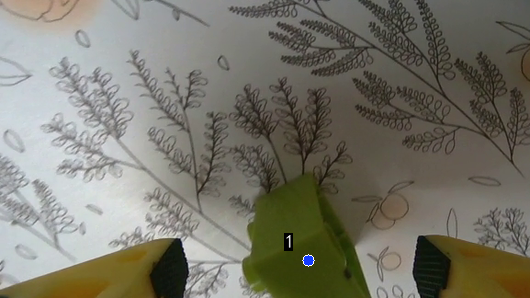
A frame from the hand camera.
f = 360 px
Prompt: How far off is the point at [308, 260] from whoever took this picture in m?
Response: 0.081

